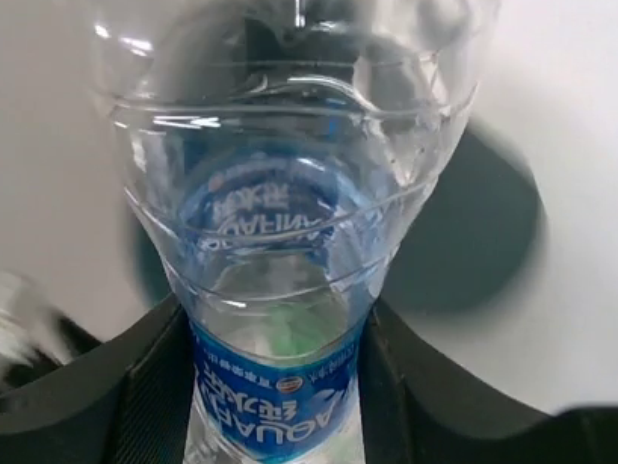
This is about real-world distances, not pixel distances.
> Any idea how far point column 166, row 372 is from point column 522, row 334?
15.1 inches
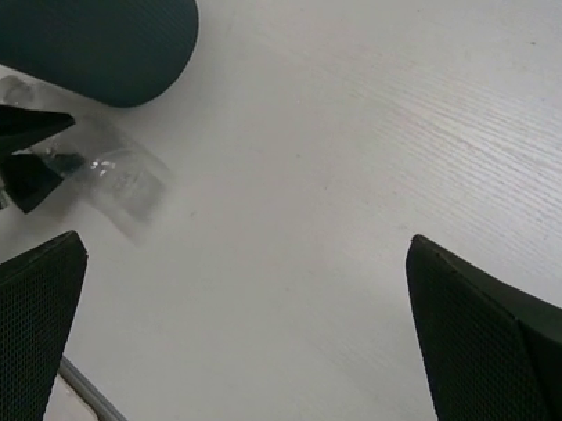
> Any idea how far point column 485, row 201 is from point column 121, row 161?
14.6 inches
